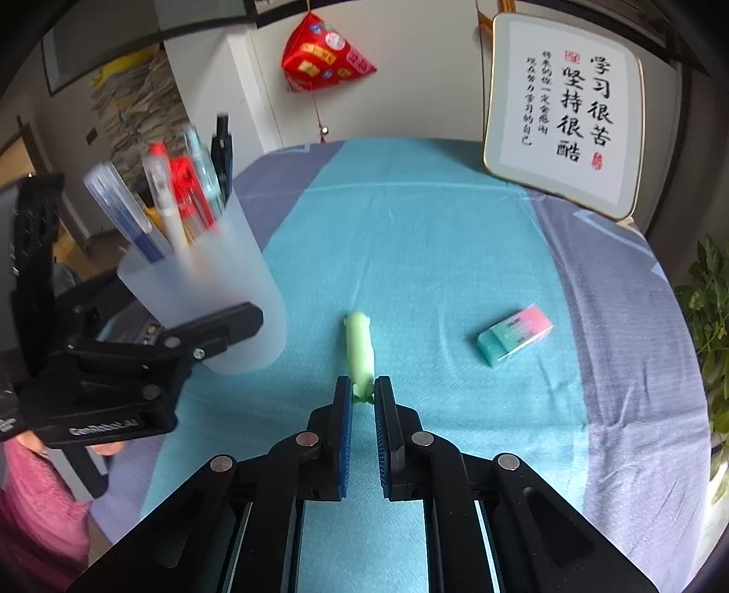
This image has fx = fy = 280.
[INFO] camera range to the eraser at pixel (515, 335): 0.142 m
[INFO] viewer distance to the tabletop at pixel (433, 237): 0.220 m
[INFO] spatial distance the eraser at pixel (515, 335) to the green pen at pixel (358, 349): 0.090 m
